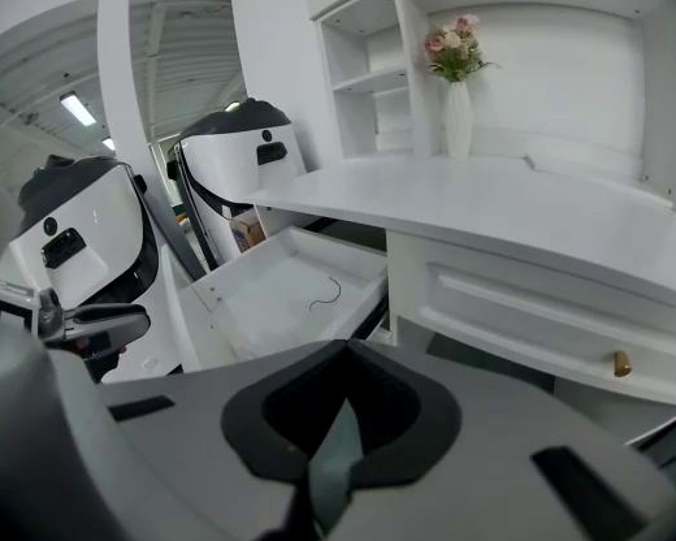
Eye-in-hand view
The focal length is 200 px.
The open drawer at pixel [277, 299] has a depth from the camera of 16.9in.
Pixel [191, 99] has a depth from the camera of 112.0in.
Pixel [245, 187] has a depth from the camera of 27.9in.
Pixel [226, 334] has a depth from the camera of 14.6in.
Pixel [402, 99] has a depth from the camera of 21.4in.
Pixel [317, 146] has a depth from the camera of 37.3in.
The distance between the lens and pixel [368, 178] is 13.9in.
